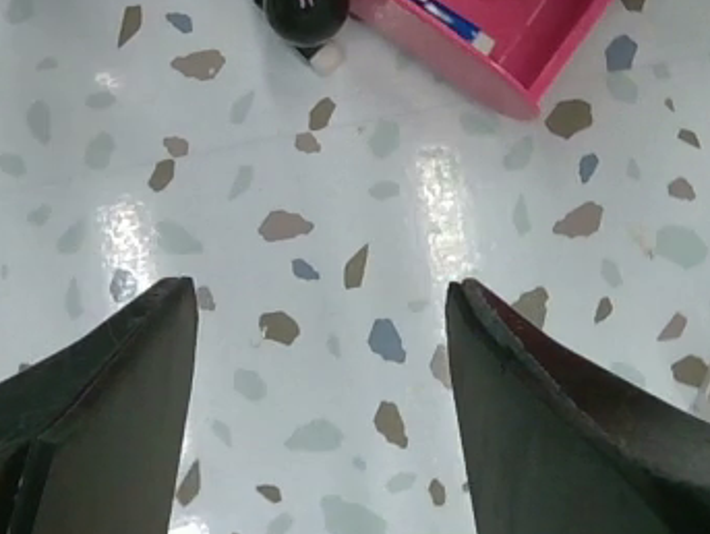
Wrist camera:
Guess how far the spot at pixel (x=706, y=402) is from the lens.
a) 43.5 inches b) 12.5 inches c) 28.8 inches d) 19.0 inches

b) 12.5 inches

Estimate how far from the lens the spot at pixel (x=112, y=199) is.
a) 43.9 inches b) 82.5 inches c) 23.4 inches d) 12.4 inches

d) 12.4 inches

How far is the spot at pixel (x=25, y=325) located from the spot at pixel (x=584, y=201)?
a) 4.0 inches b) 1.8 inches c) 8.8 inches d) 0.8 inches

c) 8.8 inches

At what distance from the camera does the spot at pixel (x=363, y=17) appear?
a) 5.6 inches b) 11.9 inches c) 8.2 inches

b) 11.9 inches

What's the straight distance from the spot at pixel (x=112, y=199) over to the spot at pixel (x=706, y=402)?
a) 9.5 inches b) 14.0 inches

a) 9.5 inches

